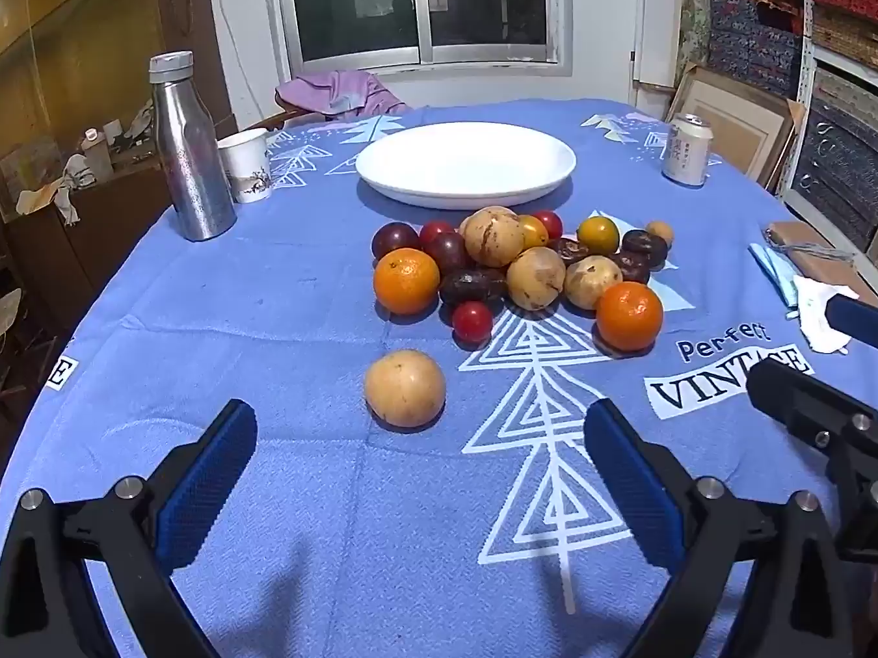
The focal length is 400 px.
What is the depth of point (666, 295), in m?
0.28
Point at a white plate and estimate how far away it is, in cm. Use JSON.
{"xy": [445, 164], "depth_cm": 49.4}
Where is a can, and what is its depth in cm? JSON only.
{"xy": [691, 135], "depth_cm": 40.0}
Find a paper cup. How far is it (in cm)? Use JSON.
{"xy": [242, 153], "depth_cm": 43.8}
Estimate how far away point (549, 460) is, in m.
0.19
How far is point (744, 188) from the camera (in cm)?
42.7
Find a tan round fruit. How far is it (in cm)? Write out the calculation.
Pixel: (405, 387)
Opposite edges: (364, 389), (445, 389)
Size in the image = 445 - 364 = 81 px
Physical size: about 4.5 cm
Distance = focal length * physical size / size in the image = 400 * 4.5 / 81 = 22.2 cm
